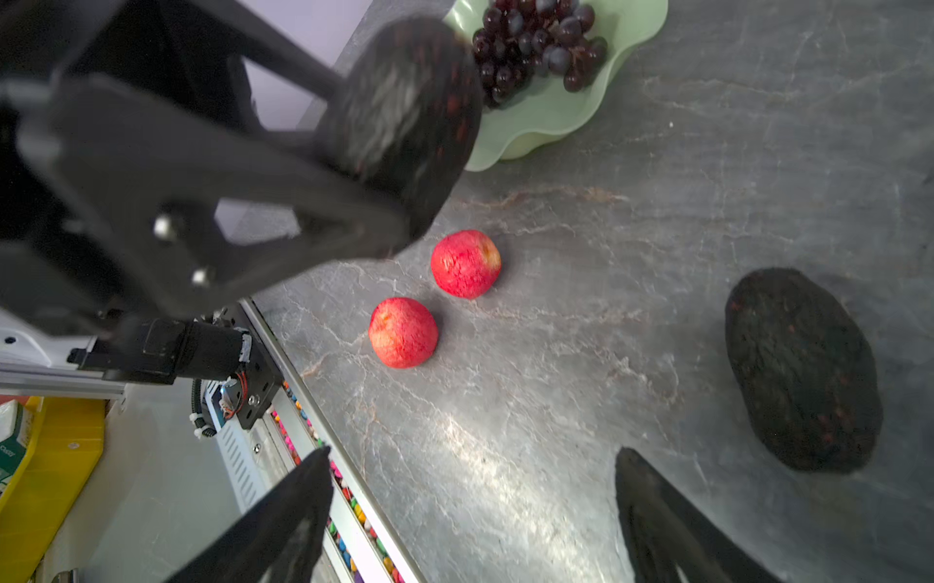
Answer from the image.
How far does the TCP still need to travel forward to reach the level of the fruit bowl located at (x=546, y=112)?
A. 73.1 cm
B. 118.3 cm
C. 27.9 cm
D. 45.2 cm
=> C
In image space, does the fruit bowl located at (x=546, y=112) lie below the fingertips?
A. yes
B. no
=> B
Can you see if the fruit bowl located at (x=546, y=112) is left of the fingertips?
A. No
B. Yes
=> A
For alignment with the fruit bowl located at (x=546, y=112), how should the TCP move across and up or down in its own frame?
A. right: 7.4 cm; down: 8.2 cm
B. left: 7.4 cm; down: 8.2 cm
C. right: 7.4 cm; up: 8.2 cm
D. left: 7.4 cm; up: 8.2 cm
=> C
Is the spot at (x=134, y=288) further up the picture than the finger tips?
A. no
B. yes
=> B
